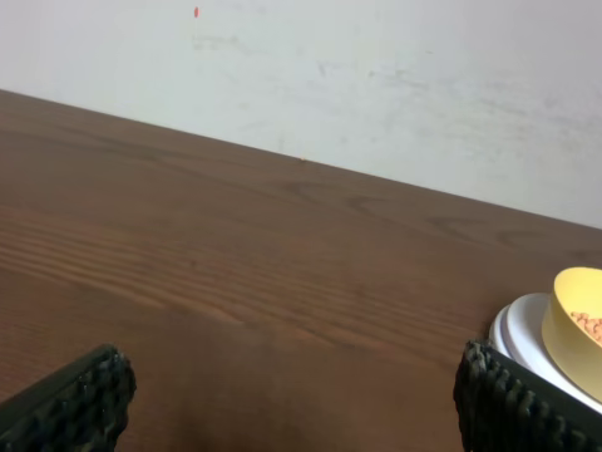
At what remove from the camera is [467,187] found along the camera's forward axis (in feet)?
2.02

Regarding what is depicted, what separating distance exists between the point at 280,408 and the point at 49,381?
0.21m

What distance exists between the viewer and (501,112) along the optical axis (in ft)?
1.83

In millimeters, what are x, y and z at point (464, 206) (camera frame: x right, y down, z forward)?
(238, -28, 593)

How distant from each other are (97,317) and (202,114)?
37.6cm

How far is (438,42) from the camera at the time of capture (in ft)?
1.70

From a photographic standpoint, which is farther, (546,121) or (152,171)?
(546,121)

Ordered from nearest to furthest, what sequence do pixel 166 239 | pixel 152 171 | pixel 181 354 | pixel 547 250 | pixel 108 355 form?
pixel 108 355 < pixel 181 354 < pixel 166 239 < pixel 152 171 < pixel 547 250

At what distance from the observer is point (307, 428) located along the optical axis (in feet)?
0.84

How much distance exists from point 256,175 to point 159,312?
0.27m

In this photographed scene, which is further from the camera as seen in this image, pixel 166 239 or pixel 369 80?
pixel 369 80

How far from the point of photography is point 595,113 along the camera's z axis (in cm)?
54.8

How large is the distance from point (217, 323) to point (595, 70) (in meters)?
0.56

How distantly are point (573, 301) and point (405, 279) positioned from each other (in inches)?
5.64

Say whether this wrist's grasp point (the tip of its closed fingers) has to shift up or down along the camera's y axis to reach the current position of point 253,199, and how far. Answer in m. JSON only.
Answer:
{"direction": "up", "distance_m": 0.066}

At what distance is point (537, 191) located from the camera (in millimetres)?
612

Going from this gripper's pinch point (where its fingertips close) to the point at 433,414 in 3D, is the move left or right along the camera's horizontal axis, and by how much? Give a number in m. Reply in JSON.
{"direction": "right", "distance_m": 0.094}

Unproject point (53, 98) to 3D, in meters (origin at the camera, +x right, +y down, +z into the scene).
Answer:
(-0.366, -0.188, 0.595)

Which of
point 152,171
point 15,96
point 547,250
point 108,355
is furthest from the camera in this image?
point 15,96

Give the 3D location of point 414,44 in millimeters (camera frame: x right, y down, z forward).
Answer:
(145, -232, 522)

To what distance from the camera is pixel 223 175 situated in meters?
0.51

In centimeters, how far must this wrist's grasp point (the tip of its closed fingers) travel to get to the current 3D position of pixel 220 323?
22.8

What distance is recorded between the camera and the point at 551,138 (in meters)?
0.57

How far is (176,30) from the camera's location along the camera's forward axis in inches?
21.11

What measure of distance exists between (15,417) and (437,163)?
1.985 feet

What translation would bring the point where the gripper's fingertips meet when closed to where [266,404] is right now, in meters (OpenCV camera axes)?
(-0.021, 0.082, 0.168)

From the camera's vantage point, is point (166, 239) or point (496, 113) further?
point (496, 113)
